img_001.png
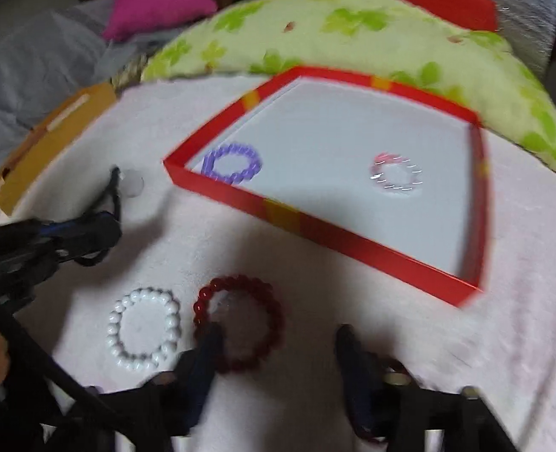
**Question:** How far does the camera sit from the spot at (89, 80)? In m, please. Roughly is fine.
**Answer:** 0.53m

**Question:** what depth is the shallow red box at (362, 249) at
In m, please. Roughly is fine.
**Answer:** 0.16m

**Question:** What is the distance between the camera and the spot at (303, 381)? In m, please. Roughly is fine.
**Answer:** 0.13m

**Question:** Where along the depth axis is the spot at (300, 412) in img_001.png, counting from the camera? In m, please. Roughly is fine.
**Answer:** 0.12m

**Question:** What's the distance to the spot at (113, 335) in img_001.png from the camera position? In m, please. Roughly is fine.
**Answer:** 0.16m

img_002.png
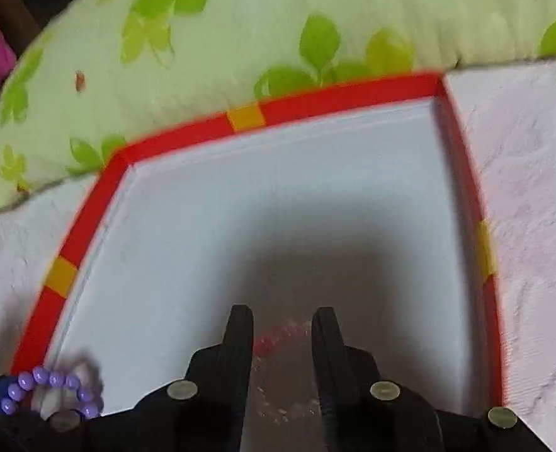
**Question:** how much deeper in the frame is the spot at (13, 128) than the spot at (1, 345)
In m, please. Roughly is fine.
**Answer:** 0.09m

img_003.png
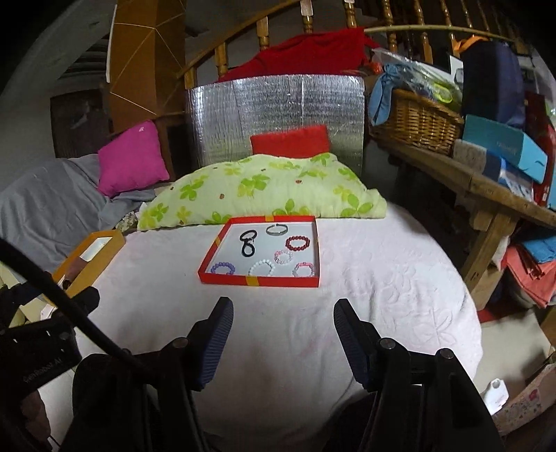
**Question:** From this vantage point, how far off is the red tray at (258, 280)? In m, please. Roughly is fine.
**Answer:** 0.43m

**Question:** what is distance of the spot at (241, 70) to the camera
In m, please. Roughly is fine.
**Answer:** 0.85m

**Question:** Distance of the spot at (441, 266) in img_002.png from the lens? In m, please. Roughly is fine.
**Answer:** 0.17m

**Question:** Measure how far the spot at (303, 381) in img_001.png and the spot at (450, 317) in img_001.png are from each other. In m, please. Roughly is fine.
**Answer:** 0.11m

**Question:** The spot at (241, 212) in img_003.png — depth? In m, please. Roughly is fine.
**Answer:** 0.67m

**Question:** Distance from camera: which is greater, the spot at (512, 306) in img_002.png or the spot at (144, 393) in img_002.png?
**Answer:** the spot at (144, 393) in img_002.png

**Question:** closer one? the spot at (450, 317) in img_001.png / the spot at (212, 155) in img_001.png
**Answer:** the spot at (450, 317) in img_001.png

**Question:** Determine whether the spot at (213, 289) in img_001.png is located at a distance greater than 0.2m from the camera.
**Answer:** no

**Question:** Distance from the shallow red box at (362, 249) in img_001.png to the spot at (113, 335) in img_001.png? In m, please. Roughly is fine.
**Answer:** 0.19m

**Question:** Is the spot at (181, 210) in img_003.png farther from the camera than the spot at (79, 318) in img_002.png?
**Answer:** yes

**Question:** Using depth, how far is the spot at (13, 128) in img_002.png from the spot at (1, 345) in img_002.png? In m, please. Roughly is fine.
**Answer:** 0.24m

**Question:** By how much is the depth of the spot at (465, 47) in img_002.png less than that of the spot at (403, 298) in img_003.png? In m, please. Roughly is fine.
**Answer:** 0.16m

